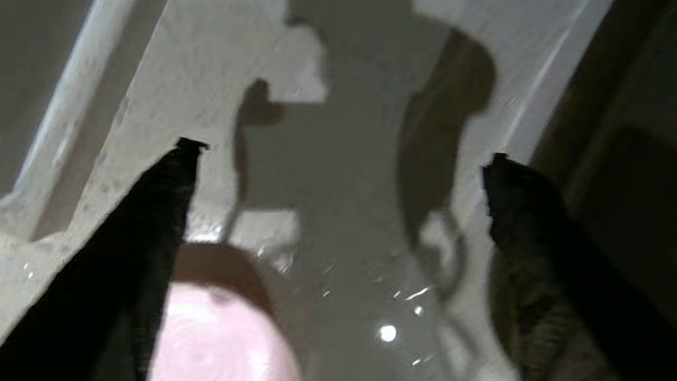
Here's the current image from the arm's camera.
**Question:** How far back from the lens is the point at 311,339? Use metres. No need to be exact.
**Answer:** about 0.26 metres

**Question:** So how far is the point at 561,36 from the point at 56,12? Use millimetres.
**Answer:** about 247 millimetres

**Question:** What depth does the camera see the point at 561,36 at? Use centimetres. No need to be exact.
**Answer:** about 27 centimetres

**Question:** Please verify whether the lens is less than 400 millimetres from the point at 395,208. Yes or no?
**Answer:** yes

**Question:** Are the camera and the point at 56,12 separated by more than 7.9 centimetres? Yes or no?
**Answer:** yes

